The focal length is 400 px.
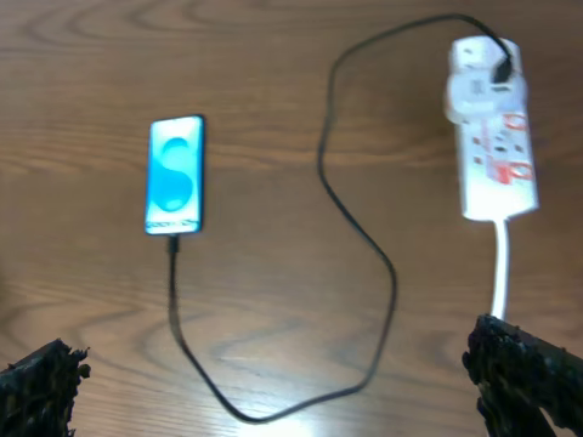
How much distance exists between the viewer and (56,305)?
1.601 ft

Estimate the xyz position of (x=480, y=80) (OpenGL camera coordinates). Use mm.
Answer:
(190, 139, -414)

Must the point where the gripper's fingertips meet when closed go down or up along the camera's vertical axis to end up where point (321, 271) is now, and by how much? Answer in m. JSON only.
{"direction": "down", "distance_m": 0.025}

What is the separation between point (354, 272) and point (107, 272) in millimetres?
308

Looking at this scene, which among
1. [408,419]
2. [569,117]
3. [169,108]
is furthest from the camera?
[169,108]

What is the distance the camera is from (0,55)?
592mm

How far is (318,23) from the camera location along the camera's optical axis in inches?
20.47

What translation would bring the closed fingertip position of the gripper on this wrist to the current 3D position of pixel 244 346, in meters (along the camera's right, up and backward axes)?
(-0.045, -0.111, -0.352)

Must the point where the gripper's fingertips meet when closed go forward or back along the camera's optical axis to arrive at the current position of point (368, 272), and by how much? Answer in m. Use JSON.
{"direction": "forward", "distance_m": 0.351}

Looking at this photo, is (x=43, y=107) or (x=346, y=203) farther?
(x=43, y=107)

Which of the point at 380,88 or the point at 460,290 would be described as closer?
the point at 460,290

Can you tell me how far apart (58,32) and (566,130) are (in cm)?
70.1

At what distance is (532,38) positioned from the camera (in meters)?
0.477

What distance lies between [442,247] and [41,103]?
0.587 metres

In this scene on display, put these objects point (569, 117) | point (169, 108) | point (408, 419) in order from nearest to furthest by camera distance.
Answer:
point (408, 419), point (569, 117), point (169, 108)

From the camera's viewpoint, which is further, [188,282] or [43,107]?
[43,107]

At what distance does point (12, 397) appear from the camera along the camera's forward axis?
6.9 centimetres

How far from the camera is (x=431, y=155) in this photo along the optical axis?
464 millimetres

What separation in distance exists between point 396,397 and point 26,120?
622mm

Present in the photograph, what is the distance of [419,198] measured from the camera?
0.455 meters

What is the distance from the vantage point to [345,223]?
0.460 m

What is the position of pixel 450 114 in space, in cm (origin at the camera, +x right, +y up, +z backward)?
(16.8, 11.1, -43.6)

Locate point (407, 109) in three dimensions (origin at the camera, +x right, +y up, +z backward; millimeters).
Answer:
(136, 129, -479)

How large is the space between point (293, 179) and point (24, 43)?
1.634ft

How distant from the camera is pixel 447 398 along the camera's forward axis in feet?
1.343

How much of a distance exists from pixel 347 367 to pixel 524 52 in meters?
0.409

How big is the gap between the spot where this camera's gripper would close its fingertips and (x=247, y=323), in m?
0.369
